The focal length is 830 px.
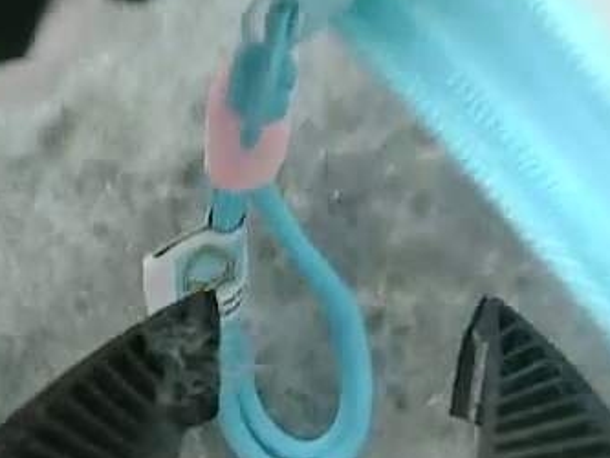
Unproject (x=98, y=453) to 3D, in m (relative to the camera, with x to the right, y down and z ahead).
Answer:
(-0.024, 0.026, 0.099)

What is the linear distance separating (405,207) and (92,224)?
0.087 metres

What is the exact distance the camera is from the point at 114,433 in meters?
0.102

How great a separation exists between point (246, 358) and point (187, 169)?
0.181 ft

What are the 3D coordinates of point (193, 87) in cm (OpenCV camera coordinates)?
(-3.3, -4.1, 23.9)

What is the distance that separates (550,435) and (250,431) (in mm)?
119

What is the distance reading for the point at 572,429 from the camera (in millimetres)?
104

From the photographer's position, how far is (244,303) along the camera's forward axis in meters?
0.223

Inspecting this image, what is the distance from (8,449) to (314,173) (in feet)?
0.495

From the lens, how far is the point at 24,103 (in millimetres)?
233

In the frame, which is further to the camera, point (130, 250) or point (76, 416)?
point (130, 250)

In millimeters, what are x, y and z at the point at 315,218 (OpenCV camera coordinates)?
(3, -3, 232)

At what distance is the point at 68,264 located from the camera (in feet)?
0.729

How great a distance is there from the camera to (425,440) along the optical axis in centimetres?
21.9

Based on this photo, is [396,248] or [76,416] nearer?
[76,416]

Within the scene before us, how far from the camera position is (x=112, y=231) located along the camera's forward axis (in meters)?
0.226

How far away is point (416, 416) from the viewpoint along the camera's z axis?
221mm

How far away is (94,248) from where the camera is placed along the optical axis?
0.224 m

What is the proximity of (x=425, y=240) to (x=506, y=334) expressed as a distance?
4.28 inches
